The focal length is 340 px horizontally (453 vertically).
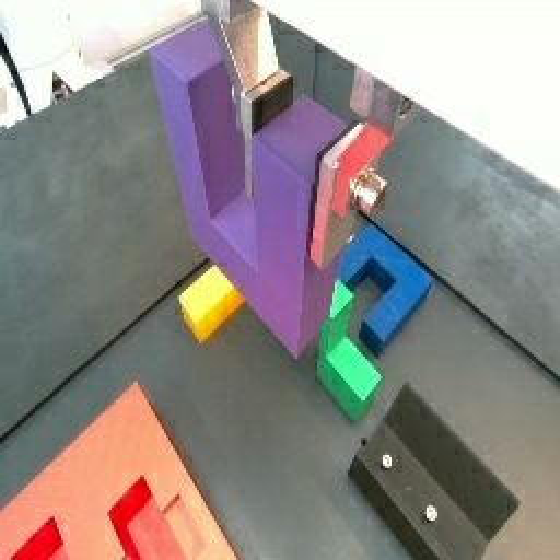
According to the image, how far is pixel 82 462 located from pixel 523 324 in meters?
0.48

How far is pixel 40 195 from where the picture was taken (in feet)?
1.23

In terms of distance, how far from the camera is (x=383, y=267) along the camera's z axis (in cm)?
43.4

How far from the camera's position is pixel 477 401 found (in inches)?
14.99

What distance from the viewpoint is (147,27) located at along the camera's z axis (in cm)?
81.5

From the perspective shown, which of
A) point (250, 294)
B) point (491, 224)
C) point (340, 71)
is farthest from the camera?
point (340, 71)

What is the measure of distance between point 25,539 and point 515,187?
0.55 meters

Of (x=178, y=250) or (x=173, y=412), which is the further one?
(x=178, y=250)

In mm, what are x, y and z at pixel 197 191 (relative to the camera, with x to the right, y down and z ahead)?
(-46, -42, 208)

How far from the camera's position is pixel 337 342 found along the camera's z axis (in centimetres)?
36.2

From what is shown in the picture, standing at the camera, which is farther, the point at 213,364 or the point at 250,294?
the point at 213,364

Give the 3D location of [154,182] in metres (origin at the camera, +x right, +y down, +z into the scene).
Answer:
(-0.152, -0.096, 0.436)

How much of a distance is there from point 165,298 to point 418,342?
12.85 inches

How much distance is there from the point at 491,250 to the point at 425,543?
0.898 ft

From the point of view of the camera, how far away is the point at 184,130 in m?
0.18

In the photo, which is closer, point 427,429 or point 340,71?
point 427,429

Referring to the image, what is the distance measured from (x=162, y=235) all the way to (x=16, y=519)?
26.2 centimetres

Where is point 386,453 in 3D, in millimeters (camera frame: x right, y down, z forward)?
(116, 132, 350)

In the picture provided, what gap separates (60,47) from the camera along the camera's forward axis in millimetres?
460

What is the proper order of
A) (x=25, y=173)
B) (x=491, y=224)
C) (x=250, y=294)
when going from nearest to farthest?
(x=250, y=294)
(x=25, y=173)
(x=491, y=224)

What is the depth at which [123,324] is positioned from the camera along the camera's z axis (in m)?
0.42

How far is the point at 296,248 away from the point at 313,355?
27.2 cm

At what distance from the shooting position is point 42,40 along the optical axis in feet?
1.45
